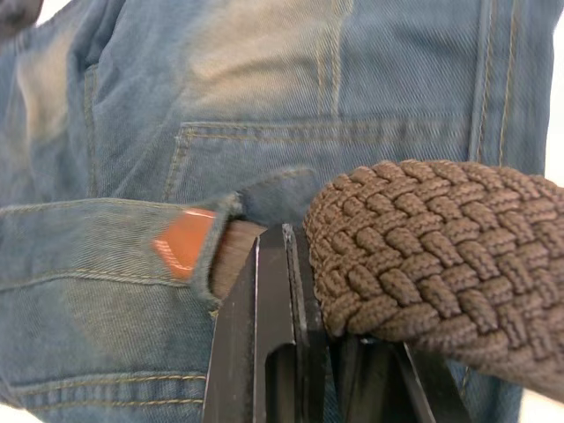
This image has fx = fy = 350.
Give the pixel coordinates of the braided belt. <423, 256>
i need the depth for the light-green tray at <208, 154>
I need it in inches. I can't answer that: there isn't a light-green tray in the photo.
